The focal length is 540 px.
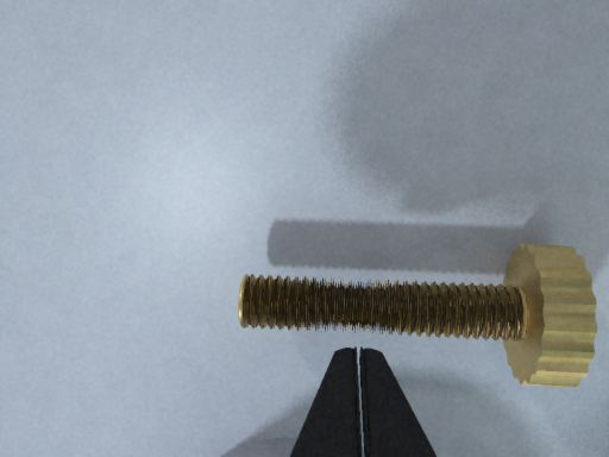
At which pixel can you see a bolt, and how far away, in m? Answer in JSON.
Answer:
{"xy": [520, 312], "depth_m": 0.141}

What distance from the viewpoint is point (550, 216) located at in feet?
0.507

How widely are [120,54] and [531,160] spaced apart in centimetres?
11.5

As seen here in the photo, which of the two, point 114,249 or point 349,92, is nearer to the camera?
point 349,92

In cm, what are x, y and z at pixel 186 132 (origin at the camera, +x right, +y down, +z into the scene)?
(-3.4, -2.7, 15.3)

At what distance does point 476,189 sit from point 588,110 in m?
0.034

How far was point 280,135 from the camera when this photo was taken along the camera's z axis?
0.151 meters

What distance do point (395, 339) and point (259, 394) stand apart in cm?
5.6

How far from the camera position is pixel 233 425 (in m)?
0.210

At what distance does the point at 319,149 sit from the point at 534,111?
58mm

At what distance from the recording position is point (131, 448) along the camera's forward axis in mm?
222

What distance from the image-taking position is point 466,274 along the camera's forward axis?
0.167m

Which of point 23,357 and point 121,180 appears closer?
point 121,180

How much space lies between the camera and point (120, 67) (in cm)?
14.6

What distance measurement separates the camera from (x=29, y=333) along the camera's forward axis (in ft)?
0.645

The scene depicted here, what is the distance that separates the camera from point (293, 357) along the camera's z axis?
19.0 centimetres

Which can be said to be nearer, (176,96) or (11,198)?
(176,96)

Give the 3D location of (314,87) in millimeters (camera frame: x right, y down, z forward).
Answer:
(3, -38, 143)
